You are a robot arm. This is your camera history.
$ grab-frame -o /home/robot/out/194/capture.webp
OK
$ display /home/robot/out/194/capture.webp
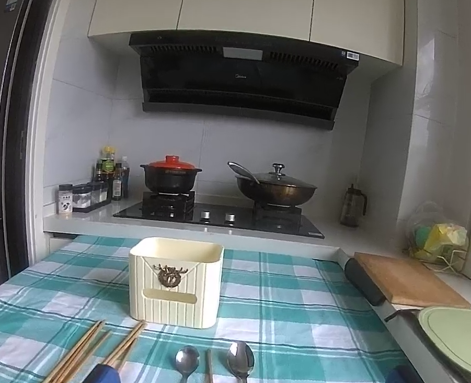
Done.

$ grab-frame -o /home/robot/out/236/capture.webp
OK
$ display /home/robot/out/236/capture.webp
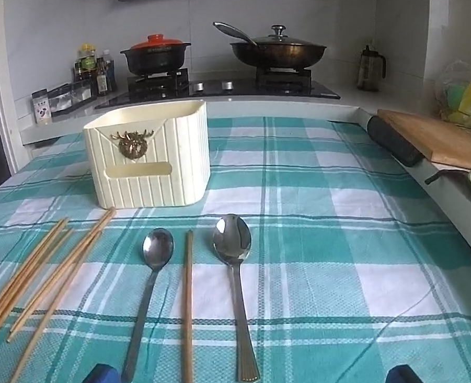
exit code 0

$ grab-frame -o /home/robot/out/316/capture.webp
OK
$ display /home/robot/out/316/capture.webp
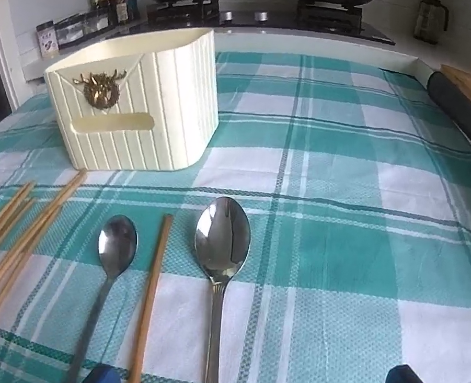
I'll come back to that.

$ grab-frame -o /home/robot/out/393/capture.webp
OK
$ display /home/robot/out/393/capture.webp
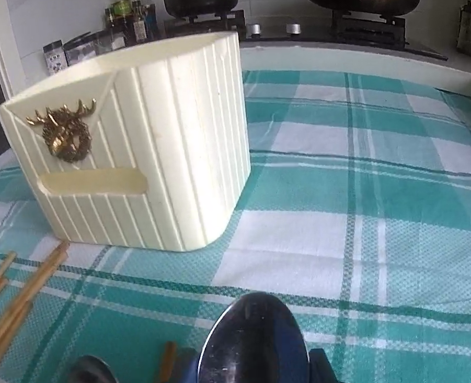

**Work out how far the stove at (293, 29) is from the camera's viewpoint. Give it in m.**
0.649 metres

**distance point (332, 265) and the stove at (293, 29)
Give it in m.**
0.623 metres

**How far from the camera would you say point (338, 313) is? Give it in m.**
0.158 metres

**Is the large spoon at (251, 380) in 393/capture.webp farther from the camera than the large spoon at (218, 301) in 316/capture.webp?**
no

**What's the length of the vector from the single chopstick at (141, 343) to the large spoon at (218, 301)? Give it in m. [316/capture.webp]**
0.057 metres

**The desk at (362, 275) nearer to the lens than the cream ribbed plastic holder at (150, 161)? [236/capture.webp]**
yes

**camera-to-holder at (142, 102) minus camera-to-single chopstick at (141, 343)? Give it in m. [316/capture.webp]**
0.105 metres

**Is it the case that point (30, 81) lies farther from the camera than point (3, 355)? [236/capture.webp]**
yes

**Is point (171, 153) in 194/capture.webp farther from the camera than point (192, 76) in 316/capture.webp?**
yes

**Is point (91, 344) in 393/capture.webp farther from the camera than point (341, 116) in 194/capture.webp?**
no

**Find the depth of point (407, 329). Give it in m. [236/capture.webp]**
0.231 metres

